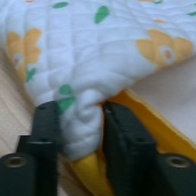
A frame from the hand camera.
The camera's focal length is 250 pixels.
depth check: the spot at (x=145, y=170) beyond the garment at (x=137, y=21)? Yes or no? no
Give the depth of the spot at (x=159, y=125) relative to the camera. ~0.104 m
Which of the spot at (x=142, y=193) and the spot at (x=5, y=106) is at the greater distance from the camera? the spot at (x=5, y=106)
If you measured straight from the garment at (x=137, y=21) to the spot at (x=104, y=104) with a ruler, what would you get? ~0.043 m
